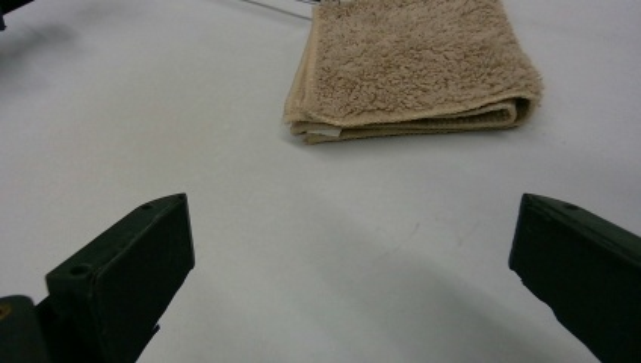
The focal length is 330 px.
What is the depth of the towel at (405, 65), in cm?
18.5
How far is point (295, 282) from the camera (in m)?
0.143
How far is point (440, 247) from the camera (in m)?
0.139
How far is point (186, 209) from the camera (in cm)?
8.9
